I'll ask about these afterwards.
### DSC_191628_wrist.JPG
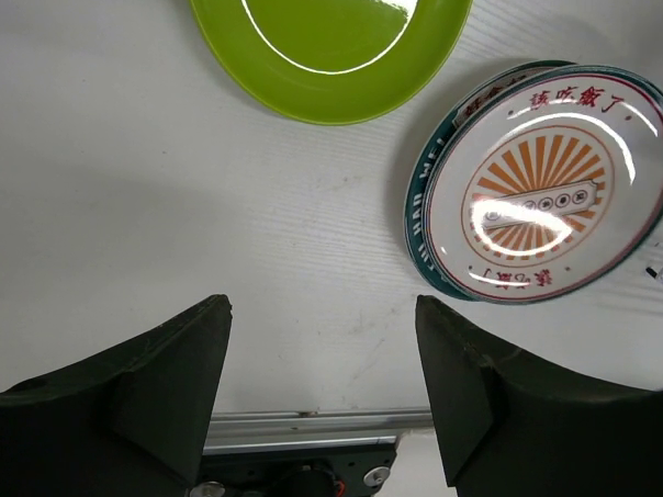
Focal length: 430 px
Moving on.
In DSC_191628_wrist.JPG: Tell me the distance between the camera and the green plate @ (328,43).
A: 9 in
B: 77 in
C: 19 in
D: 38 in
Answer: A
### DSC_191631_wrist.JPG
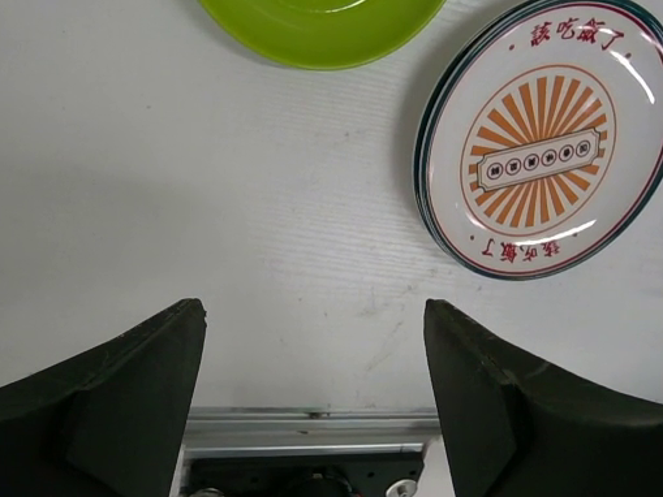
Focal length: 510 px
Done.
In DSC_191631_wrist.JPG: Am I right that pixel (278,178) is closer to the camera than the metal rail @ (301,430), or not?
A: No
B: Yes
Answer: B
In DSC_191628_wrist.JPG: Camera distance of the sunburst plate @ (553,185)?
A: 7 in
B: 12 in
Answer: B
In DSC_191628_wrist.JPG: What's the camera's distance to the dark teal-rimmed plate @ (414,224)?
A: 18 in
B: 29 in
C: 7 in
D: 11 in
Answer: D
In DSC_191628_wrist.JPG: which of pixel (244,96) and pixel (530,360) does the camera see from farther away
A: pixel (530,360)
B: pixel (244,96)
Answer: B
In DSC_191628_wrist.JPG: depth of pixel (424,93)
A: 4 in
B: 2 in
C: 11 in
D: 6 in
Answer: C
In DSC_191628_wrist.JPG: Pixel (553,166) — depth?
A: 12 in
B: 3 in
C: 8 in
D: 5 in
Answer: A
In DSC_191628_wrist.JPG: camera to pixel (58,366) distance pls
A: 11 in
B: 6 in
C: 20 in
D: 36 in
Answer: A
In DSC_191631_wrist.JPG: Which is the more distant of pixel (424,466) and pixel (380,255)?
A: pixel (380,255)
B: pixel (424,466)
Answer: B
